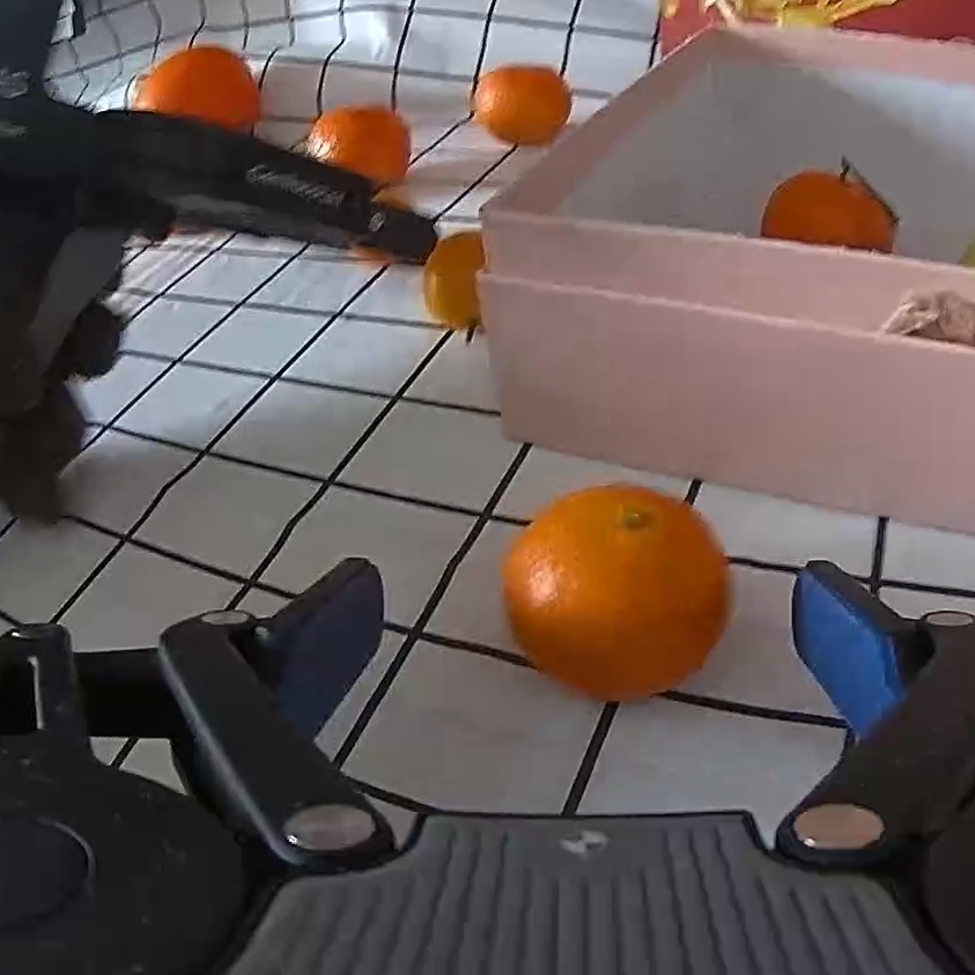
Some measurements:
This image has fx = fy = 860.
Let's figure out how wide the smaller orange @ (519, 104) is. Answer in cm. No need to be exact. 5
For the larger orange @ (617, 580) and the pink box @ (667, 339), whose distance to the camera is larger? pink box
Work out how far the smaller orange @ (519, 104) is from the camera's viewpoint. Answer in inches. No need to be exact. 16
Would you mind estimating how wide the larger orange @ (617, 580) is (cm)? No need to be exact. 4
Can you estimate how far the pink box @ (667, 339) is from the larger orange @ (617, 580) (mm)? 64
